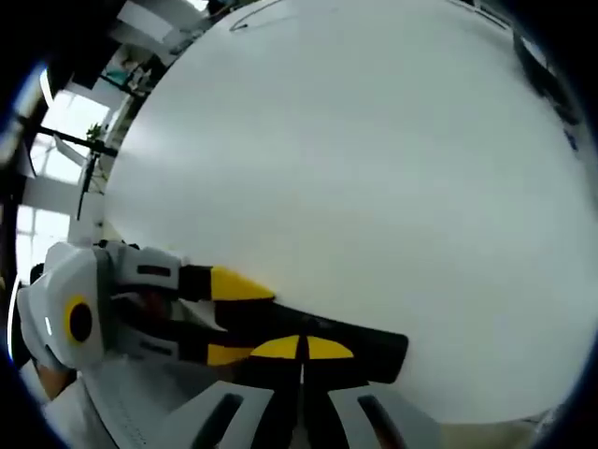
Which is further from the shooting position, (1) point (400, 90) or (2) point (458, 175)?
(1) point (400, 90)

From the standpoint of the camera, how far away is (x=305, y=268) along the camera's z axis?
15.1cm

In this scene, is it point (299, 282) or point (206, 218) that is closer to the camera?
point (299, 282)

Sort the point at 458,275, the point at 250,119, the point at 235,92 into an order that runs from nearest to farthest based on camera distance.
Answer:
the point at 458,275
the point at 250,119
the point at 235,92

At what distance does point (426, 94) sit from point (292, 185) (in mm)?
167

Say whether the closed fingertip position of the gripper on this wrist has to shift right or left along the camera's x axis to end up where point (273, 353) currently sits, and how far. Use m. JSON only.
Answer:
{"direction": "left", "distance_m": 0.024}

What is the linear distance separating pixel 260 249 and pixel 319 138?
11.1 cm

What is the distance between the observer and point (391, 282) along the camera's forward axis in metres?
0.127

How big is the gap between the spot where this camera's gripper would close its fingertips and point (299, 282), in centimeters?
3.5

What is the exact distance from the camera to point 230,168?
7.57 inches

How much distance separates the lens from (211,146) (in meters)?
0.212

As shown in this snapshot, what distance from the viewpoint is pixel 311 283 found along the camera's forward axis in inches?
5.83

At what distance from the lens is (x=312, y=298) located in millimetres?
146

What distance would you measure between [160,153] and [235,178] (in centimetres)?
23.1

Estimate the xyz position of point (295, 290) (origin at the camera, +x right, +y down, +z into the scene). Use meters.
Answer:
(-0.003, 0.039, 0.152)

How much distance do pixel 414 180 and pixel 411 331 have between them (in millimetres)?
113

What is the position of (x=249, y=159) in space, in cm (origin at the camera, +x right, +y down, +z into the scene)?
(-5.2, -8.2, 18.4)

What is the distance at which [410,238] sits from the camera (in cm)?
12.5

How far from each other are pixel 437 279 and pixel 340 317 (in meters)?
0.078

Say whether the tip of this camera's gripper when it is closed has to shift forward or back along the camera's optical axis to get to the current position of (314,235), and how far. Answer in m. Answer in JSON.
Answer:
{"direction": "forward", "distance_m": 0.024}

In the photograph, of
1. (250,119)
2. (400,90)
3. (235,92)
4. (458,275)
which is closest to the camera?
(458,275)

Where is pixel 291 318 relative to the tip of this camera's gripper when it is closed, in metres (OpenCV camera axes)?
(-0.017, 0.001, 0.006)

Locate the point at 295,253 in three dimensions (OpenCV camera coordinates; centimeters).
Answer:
(-0.3, 1.0, 15.6)

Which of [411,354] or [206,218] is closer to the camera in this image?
[411,354]

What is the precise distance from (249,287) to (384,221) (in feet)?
0.353

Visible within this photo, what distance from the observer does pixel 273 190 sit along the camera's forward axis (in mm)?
169

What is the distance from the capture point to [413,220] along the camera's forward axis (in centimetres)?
12.6
